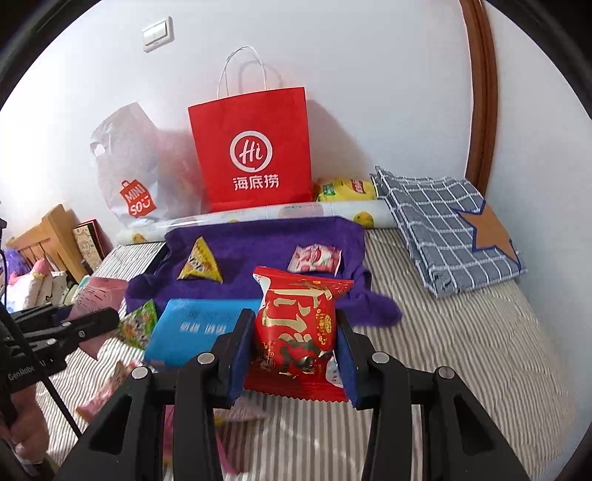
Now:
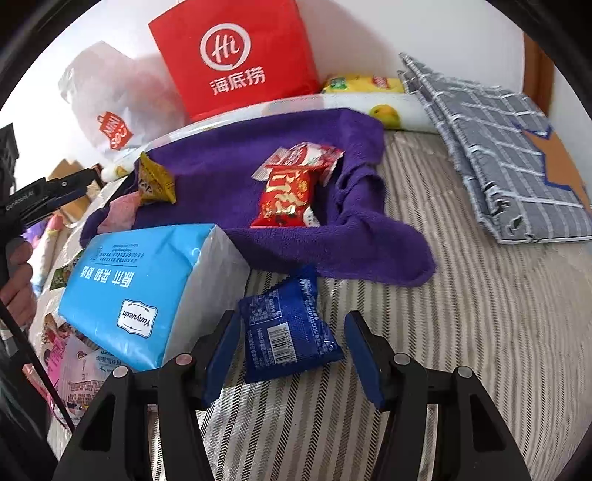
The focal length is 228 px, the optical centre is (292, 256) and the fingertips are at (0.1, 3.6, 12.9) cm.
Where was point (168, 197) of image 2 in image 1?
[217, 277]
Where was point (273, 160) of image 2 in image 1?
[296, 257]
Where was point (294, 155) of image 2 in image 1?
[313, 255]
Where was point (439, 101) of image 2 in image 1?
[401, 211]
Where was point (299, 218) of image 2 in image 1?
[326, 297]
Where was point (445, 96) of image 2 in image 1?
[405, 206]
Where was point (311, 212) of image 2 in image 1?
[330, 293]
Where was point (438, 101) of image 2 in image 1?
[400, 210]
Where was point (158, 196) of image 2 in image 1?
[208, 275]
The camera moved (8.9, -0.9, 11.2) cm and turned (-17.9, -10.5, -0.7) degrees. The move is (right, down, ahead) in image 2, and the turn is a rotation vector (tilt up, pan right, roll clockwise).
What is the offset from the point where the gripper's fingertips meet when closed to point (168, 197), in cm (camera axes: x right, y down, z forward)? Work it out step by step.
Match in image 1: (217, 277)
Lens distortion: too large to triangulate
Depth ≈ 22.2 cm
Right of the camera ≈ -13.9 cm
Down from the camera ≈ -6.6 cm
From the fingertips = (right, down, depth) - fingertips = (-13.9, -6.6, 22.2) - (0.1, 3.6, 12.9) = (-14.0, -10.2, 9.3) cm
Would closing now pinch that exact spot? no
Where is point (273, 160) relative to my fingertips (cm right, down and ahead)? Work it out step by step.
Match in image 1: (296, 257)
Lens distortion: small
With the camera's turn undone = (296, 257) rotated by (17.9, 10.5, 0.7) degrees = (340, 183)
Parallax in x = 340 - 273 = 67 px
Pixels from centre = 340 - 292 = 48 px
Depth = (focal length × move right - pixels from centre × move ahead) / parallax = (228 × 8.9 - 48 × 11.2) / 67 = (2029.2 - 537.6) / 67 = 1491.6 / 67 = 22.3 cm
Right of the camera ≈ -2.0 cm
Down from the camera ≈ -10.0 cm
From the fingertips = (right, down, depth) - fingertips = (-2.0, -10.0, 22.3) - (0.1, 3.6, 12.9) = (-2.1, -13.6, 9.4) cm
Would closing now pinch that exact spot? no
